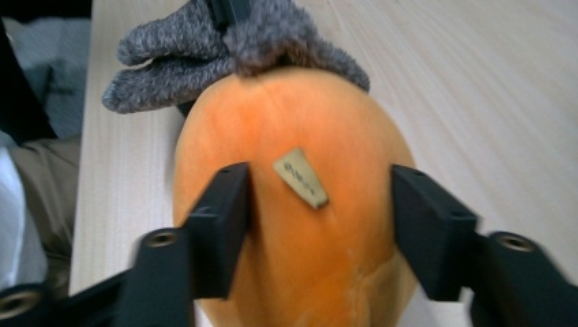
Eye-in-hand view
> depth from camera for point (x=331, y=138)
Estimated at 9.0 centimeters.
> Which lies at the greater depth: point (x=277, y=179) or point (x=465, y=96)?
Point (x=465, y=96) lies farther out.
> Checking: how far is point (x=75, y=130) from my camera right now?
The camera is 109.2 centimeters from point (x=75, y=130).
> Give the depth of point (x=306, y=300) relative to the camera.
Its depth is about 8.0 centimeters.
